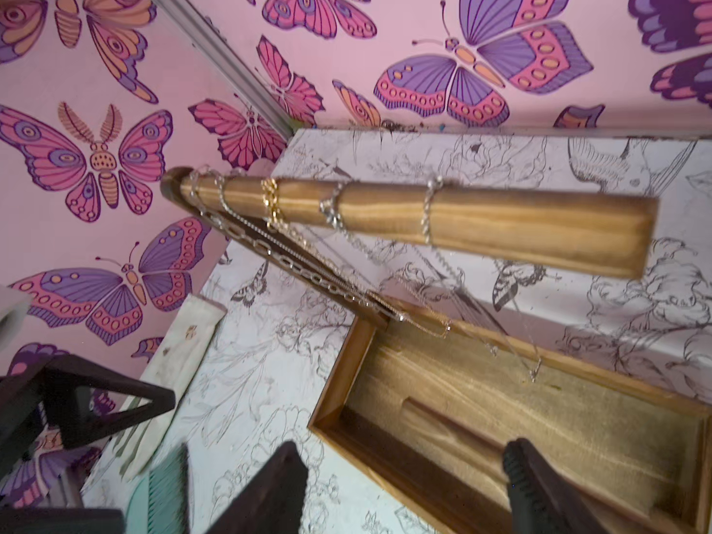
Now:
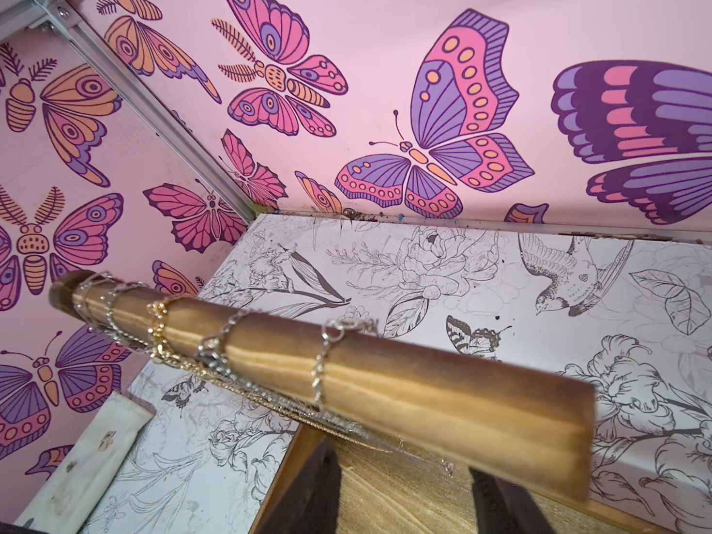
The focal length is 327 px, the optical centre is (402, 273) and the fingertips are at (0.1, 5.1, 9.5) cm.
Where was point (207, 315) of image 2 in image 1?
[315, 185]
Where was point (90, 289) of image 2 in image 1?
[198, 179]
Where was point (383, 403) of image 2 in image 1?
[482, 226]
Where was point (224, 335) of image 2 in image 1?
[336, 197]
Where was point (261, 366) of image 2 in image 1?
[372, 215]
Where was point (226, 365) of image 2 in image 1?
[339, 220]
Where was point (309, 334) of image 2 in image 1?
[411, 188]
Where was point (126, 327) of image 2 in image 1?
[237, 206]
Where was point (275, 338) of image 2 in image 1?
[382, 193]
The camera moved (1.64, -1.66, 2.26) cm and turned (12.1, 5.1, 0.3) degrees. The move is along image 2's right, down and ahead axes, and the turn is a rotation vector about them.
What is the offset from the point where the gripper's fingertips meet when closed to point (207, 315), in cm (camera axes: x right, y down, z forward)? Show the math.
Same point in image 1: (315, 185)
Lens distortion: small
With the camera's turn undone = (315, 185) rotated by (-12.1, -5.1, -0.3) degrees = (286, 255)
Shift in x = 286 - 207 = 79 px
Pixels from centre = 286 - 402 = -116 px
Depth = (focal length * move right - pixels from centre * move ahead) / shift = (327 * 1.64 - (-116) * 2.26) / 79 = (536.28 - (-262.16)) / 79 = 798.44 / 79 = 10.1 cm
Right of the camera = (x - centre x) * depth / focal length = (207 - 402) * 10.1 / 327 = -6.0 cm
Down from the camera = (y - centre y) * depth / focal length = (315 - 273) * 10.1 / 327 = 1.3 cm
Offset = (right, down, depth) - fingertips = (-6.0, 1.3, 10.1) - (0.1, 5.1, 9.5) = (-6.1, -3.8, 0.6) cm
Between the fingers? no
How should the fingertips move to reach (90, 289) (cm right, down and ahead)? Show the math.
Same point in image 1: (198, 179)
Lens distortion: small
With the camera's turn undone = (198, 179) rotated by (-12.1, -5.1, -0.3) degrees = (164, 248)
Shift in x = 164 - 90 = 74 px
Pixels from centre = 164 - 402 = -238 px
Depth = (focal length * move right - pixels from centre * move ahead) / shift = (327 * 1.64 - (-238) * 2.26) / 74 = (536.28 - (-537.88)) / 74 = 1074.16 / 74 = 14.5 cm
Right of the camera = (x - centre x) * depth / focal length = (90 - 402) * 14.5 / 327 = -13.8 cm
Down from the camera = (y - centre y) * depth / focal length = (289 - 273) * 14.5 / 327 = 0.7 cm
Offset = (right, down, depth) - fingertips = (-13.8, 0.7, 14.5) - (0.1, 5.1, 9.5) = (-13.9, -4.4, 5.0) cm
Between the fingers? no
